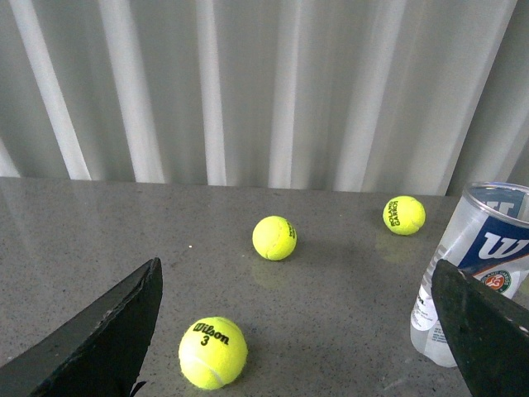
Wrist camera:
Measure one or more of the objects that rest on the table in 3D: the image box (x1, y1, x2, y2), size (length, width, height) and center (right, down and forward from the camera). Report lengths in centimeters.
yellow tennis ball: [179, 317, 248, 390]; [6.5, 4.9, 6.3]; [-5.0, 16.3, 32.9] cm

